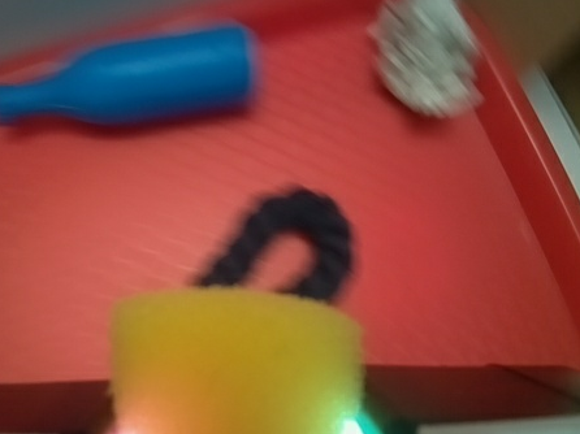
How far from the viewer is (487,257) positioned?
0.21 meters

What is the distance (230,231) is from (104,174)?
6.1cm

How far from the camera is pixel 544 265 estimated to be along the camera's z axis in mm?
213

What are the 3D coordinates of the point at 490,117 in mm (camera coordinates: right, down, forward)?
(97, -48, 223)

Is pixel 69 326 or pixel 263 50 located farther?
pixel 263 50

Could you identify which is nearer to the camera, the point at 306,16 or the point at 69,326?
the point at 69,326

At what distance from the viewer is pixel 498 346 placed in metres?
0.20

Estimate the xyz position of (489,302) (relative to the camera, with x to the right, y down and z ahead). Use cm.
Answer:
(9.0, 3.8, 20.1)

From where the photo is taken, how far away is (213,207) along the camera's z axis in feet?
0.61

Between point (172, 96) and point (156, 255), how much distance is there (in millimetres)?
66

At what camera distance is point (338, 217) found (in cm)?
18.4

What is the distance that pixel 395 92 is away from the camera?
211 millimetres

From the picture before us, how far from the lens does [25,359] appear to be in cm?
15.3

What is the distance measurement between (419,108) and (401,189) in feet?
0.12

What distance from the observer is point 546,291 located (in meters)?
0.21

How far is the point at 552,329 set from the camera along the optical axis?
0.20 m

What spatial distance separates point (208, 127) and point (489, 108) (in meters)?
0.14

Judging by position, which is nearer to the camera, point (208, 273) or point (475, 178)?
point (208, 273)

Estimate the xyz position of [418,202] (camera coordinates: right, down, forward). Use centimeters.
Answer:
(5.8, -0.7, 20.7)

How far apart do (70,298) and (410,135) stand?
17.1 centimetres

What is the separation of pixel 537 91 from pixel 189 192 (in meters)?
0.20
